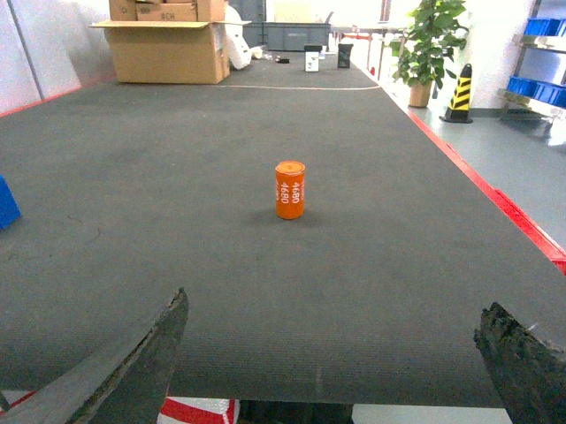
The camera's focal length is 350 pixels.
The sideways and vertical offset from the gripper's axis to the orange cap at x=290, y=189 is 0.9 cm to the left and 15.6 cm down.
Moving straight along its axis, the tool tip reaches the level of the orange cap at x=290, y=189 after 40.3 cm.
